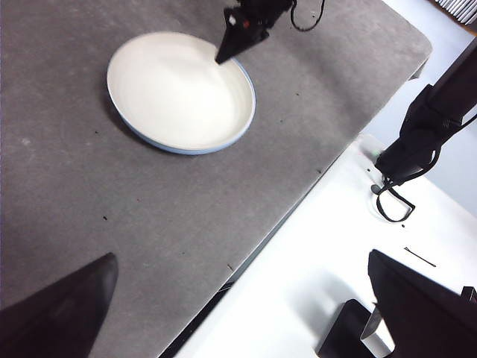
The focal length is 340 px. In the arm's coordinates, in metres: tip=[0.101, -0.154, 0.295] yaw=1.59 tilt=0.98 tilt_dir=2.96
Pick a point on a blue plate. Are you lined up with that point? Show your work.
Blue plate: at (179, 148)
Going straight down, the gripper lands at: (170, 356)
Gap right in the picture ≈ -0.018 m (measured parallel to the ground, though from here the point appears right of the landing spot)
Gap up in the picture ≈ 0.245 m
Picture right, in the arm's axes = (cos(yaw), sin(yaw)) = (cos(1.59), sin(1.59)) = (-0.019, 1.000)
Picture up, in the arm's axes = (-sin(yaw), cos(yaw)) = (-1.000, -0.019)
Move = gap right · picture right + gap up · picture up = -0.018 · (-0.019, 1.000) + 0.245 · (-1.000, -0.019) = (-0.245, -0.023) m
Goal = tip + move = (0.101, -0.154) + (-0.245, -0.023) = (-0.144, -0.177) m
Distance to move = √((-0.245)² + (-0.023)²) = 0.246 m
Lined up (within 0.02 m)? 0.246 ≥ 0.02, so no
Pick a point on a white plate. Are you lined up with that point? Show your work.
White plate: at (176, 89)
Going straight down, the gripper lands at: (170, 356)
Gap right in the picture ≈ -0.033 m
Gap up in the picture ≈ 0.358 m
Picture right, in the arm's axes = (cos(yaw), sin(yaw)) = (cos(1.59), sin(1.59)) = (-0.019, 1.000)
Picture up, in the arm's axes = (-sin(yaw), cos(yaw)) = (-1.000, -0.019)
Move = gap right · picture right + gap up · picture up = -0.033 · (-0.019, 1.000) + 0.358 · (-1.000, -0.019) = (-0.357, -0.040) m
Goal = tip + move = (0.101, -0.154) + (-0.357, -0.040) = (-0.256, -0.194) m
Distance to move = √((-0.357)² + (-0.040)²) = 0.359 m
Lined up (within 0.02 m)? 0.359 ≥ 0.02, so no
